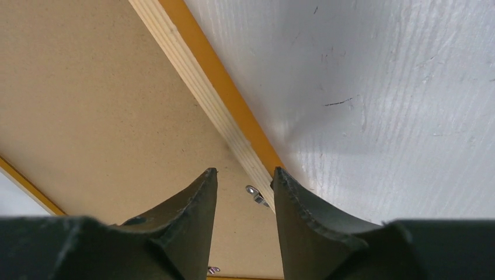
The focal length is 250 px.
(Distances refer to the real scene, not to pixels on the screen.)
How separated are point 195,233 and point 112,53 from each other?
126mm

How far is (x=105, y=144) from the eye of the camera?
0.216 metres

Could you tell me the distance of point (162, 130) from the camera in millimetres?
178

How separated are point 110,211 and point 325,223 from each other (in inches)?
11.68

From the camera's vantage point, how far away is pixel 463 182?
0.428ft

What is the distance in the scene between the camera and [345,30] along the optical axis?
109 mm

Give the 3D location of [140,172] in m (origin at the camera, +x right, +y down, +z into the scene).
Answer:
(-0.095, 0.030, 0.223)

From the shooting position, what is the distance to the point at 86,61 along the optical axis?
165 millimetres

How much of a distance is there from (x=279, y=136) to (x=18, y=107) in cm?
24.5

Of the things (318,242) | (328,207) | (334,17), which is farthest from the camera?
(334,17)

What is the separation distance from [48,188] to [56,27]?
0.251m

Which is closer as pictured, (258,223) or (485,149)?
(485,149)

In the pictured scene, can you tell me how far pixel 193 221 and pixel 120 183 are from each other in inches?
7.78

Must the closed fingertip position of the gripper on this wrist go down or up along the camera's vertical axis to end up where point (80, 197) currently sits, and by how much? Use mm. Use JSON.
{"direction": "down", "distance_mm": 53}

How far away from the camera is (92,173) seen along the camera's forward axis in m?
0.256

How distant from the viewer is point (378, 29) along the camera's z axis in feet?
0.345

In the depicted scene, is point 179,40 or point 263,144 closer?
point 179,40

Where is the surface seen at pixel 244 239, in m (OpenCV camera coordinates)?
(-0.001, 0.093, 0.231)

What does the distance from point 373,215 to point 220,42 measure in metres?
0.144

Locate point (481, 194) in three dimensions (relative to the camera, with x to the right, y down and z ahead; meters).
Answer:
(0.126, 0.030, 0.131)

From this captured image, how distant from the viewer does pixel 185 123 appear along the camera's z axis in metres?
0.167

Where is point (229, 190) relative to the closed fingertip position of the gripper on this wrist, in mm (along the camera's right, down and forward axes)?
(-12, 22, 47)

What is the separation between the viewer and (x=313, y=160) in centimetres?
15.5

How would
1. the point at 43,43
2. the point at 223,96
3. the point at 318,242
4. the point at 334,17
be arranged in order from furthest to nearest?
1. the point at 43,43
2. the point at 223,96
3. the point at 334,17
4. the point at 318,242

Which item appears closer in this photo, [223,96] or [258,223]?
[223,96]

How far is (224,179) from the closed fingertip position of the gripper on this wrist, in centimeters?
4.4

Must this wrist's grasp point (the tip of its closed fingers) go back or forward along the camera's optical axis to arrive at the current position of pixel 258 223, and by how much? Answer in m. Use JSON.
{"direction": "forward", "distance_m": 0.060}
